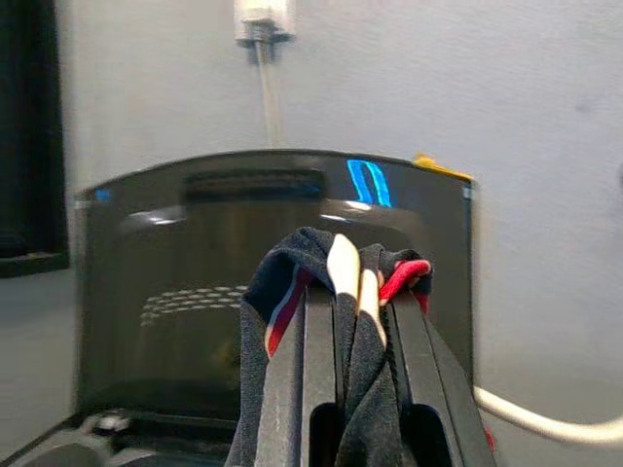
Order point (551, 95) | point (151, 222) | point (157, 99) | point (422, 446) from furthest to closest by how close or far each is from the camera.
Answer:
1. point (157, 99)
2. point (551, 95)
3. point (151, 222)
4. point (422, 446)

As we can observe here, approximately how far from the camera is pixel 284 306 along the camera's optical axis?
0.349ft

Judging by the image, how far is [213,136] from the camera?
2.105 ft

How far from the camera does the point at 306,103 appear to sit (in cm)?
60.7

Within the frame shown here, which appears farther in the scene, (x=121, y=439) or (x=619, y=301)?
(x=619, y=301)

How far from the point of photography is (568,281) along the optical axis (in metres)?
0.532

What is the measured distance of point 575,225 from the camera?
1.749ft

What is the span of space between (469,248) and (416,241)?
50 mm

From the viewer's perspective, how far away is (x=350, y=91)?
23.50 inches

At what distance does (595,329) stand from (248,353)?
1.915 feet

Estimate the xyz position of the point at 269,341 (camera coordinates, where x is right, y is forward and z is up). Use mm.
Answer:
(-11, 106, -30)

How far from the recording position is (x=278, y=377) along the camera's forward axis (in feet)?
0.231

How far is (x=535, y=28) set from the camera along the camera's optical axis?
1.805 feet

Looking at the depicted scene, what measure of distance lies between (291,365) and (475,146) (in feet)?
1.863

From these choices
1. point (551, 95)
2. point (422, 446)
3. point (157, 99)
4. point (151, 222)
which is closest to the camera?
point (422, 446)

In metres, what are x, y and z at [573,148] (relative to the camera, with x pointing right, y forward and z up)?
(0.362, 0.539, 0.110)

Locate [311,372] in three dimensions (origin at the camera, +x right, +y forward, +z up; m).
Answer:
(0.000, 0.069, -0.025)

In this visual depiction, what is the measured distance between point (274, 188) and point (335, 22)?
0.331m

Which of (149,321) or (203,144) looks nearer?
(149,321)

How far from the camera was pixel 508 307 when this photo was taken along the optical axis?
543 mm

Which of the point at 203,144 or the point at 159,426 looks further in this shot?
the point at 203,144

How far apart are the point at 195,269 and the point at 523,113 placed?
0.491 metres

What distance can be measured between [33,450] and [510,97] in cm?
72.4
